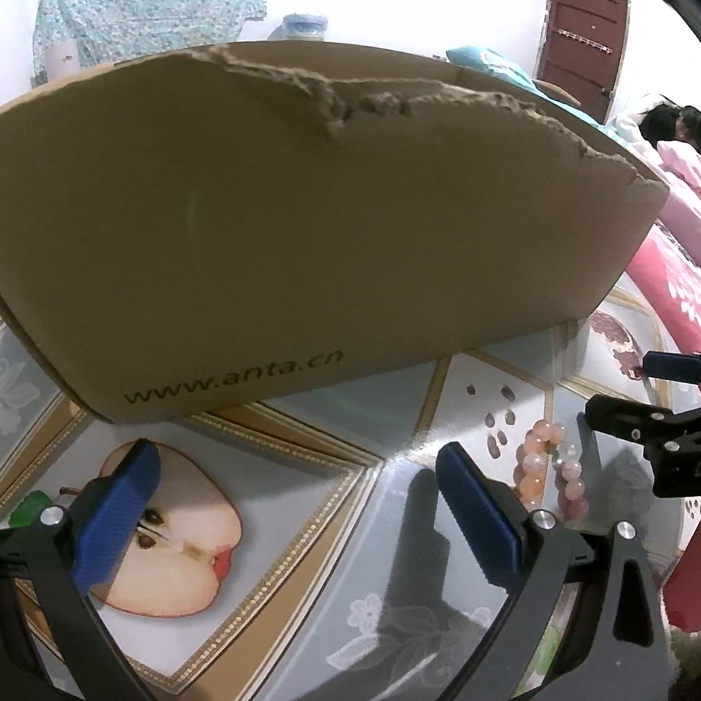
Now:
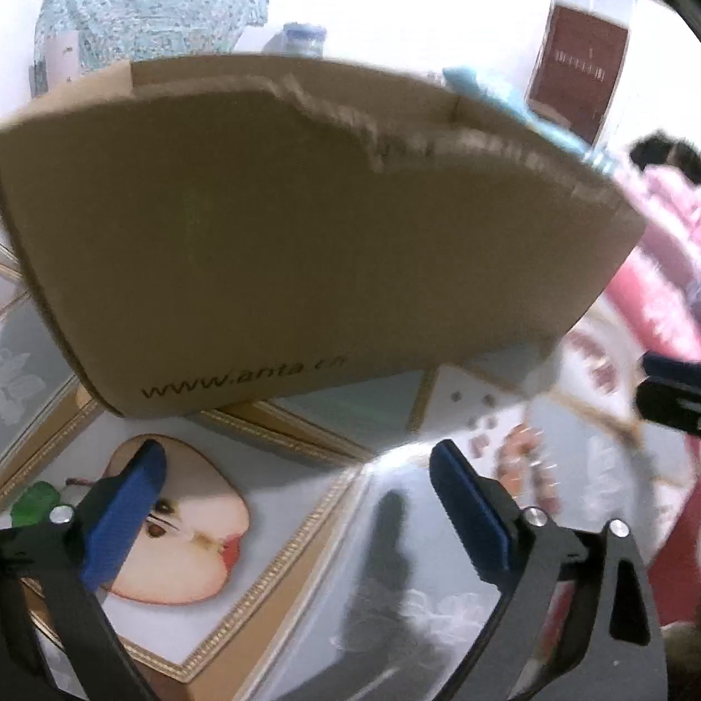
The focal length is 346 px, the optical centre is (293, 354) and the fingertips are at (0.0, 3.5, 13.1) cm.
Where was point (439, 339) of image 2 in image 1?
[446, 326]
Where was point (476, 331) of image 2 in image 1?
[489, 317]
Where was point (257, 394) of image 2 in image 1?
[248, 395]
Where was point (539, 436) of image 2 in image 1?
[563, 432]
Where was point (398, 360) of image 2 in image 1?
[404, 352]
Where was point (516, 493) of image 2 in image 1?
[537, 496]
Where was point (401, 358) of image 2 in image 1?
[407, 350]
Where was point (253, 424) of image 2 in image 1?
[245, 427]
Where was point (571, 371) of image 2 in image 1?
[596, 357]
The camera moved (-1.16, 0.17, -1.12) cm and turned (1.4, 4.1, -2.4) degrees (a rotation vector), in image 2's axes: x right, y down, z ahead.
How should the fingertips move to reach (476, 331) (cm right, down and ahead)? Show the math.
Match in image 1: (489, 317)
Lens distortion: too large to triangulate
Estimated depth ≈ 14.4 cm
Right of the camera ≈ 8.4 cm
Down from the camera ≈ -1.0 cm
From the fingertips = (right, down, depth) - fingertips = (8.4, -1.0, 14.4) - (0.0, 3.5, 13.1) = (8.4, -4.5, 1.3) cm
Would closing now pinch that exact spot? no
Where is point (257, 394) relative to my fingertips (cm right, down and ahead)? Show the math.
Match in image 1: (248, 395)
Lens distortion: small
With the camera's turn undone = (248, 395) rotated by (-1.4, -4.1, 2.4) degrees = (220, 402)
Parallax in x = 220 - 257 = -37 px
Pixels from centre = 220 - 293 = -73 px
Depth = (focal length × move right - pixels from centre × move ahead) / parallax = (346 × (-1.16) - (-73) × (-1.12)) / (-37) = (-401.36 - 81.76) / (-37) = -483.12 / (-37) = 13.1 cm
Right of the camera = (x - centre x) × depth / focal length = (257 - 293) × 13.1 / 346 = -1.4 cm
Down from the camera = (y - centre y) × depth / focal length = (394 - 354) × 13.1 / 346 = 1.5 cm
From the fingertips = (right, down, depth) - fingertips = (-1.4, 1.5, 13.1) - (0.0, 3.5, 13.1) = (-1.4, -2.0, 0.0) cm
Would closing now pinch that exact spot? no
